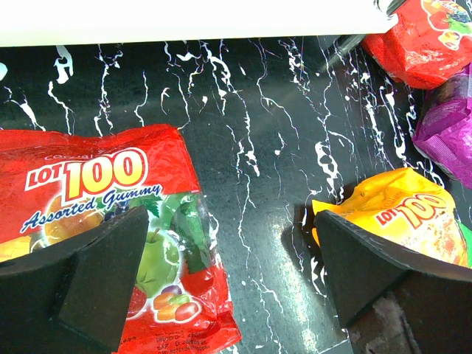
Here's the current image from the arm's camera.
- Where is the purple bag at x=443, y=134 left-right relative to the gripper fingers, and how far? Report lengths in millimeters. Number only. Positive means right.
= 246
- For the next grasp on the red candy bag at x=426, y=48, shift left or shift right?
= right
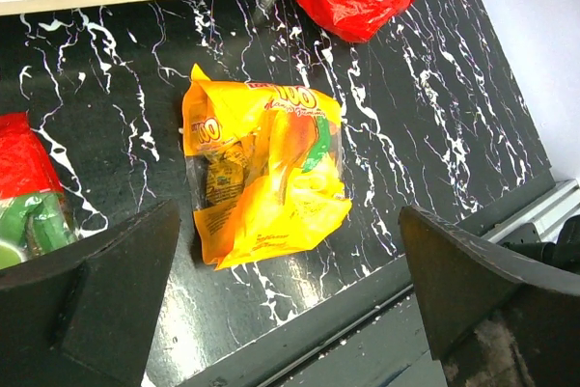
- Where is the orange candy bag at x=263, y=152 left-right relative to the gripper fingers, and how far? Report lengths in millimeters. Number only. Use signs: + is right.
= -24
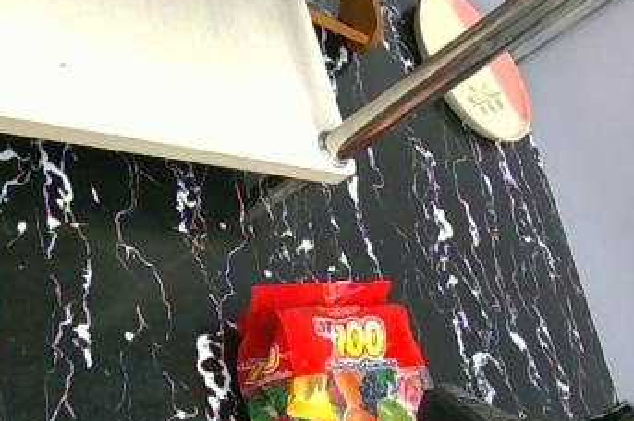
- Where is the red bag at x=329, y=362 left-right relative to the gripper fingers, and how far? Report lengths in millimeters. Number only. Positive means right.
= 69
